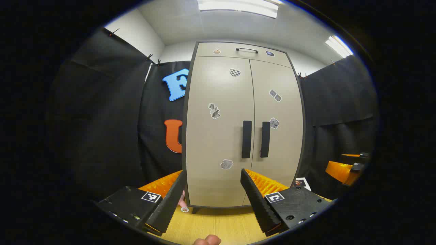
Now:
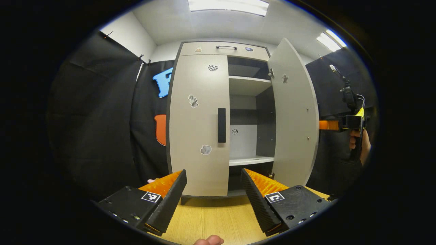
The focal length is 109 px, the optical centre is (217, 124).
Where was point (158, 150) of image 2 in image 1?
[167, 156]
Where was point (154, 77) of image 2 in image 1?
[164, 79]
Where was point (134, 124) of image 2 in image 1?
[142, 128]
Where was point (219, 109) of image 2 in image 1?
[244, 121]
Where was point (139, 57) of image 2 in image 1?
[148, 57]
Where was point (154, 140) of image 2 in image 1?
[163, 145]
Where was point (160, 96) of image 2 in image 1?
[170, 99]
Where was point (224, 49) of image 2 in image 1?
[245, 52]
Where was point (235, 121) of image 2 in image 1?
hidden
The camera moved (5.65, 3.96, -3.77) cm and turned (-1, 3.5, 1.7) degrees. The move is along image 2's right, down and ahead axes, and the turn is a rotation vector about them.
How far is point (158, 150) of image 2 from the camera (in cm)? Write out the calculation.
Match in image 1: (167, 156)
Lens distortion: too large to triangulate
Depth by eye ≈ 75.3 cm
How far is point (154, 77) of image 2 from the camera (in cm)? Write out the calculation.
Match in image 1: (164, 79)
Lens distortion: too large to triangulate
Depth by eye ≈ 79.0 cm
